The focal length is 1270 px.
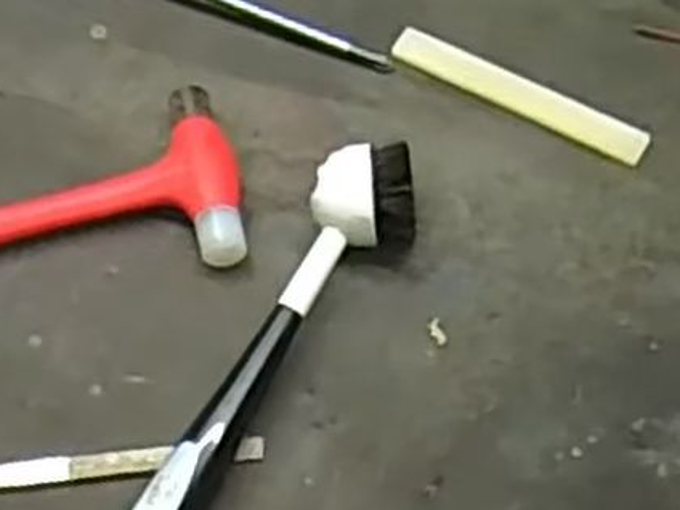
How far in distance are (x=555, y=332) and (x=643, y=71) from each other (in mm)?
89

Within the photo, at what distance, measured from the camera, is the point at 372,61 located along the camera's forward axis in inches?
15.11

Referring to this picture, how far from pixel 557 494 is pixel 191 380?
0.333 feet

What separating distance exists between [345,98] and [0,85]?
104mm

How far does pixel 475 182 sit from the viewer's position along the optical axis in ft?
1.184

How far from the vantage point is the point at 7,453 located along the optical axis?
13.06 inches

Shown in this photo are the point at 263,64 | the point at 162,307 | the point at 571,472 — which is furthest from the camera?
the point at 263,64

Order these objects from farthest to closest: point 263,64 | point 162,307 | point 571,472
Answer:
point 263,64, point 162,307, point 571,472

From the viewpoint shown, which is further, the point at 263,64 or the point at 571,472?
the point at 263,64

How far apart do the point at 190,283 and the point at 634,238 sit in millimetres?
123

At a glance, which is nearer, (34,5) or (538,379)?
(538,379)

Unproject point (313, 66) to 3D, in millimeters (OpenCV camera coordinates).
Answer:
(-8, -56, 385)

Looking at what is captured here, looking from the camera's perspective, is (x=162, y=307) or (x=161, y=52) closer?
(x=162, y=307)

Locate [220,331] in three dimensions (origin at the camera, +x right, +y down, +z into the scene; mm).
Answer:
(-32, 21, 346)

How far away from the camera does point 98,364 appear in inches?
13.51

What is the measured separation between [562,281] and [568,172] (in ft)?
0.117

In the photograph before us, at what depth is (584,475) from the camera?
0.313 m

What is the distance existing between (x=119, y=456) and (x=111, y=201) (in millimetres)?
74

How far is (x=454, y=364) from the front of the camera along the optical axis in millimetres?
333

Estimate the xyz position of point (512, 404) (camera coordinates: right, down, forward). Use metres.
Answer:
(0.045, 0.039, 0.325)

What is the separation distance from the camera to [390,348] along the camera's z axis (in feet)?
1.101

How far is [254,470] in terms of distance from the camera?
322 millimetres

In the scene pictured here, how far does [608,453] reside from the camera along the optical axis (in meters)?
0.315
